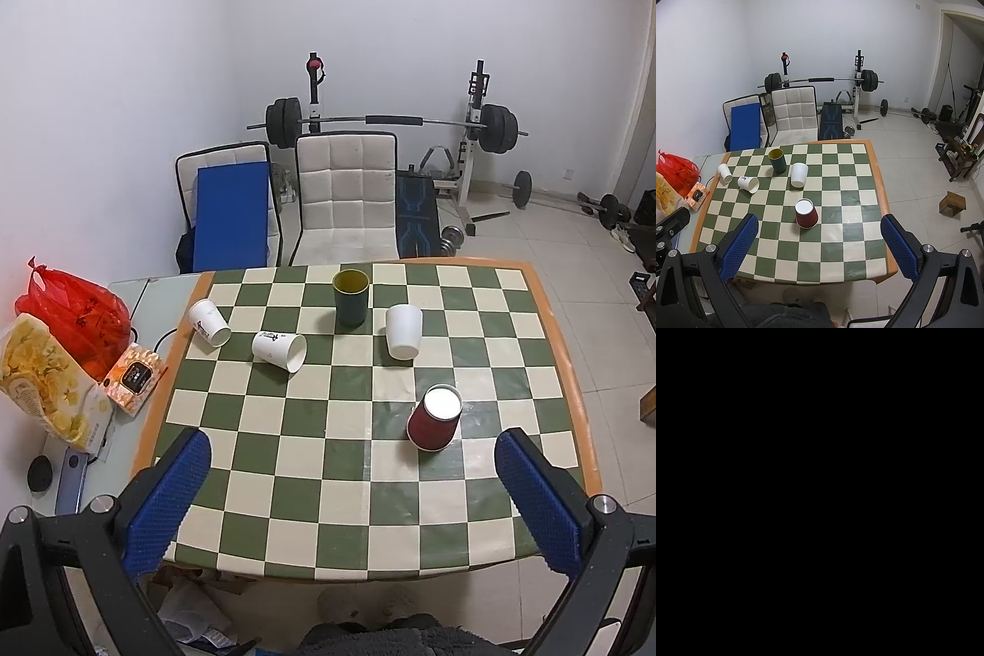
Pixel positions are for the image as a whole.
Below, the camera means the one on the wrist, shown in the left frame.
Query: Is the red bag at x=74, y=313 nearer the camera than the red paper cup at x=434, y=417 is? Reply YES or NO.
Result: NO.
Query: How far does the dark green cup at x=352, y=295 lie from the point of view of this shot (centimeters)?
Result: Around 64.8 cm.
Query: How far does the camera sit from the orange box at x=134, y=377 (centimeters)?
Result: Around 61.6 cm.
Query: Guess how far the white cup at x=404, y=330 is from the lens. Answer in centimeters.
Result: Around 62.8 cm.
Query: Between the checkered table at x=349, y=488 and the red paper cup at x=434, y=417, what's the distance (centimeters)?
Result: Around 18.0 cm.
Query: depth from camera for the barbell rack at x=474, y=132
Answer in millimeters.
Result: Around 1757 mm.
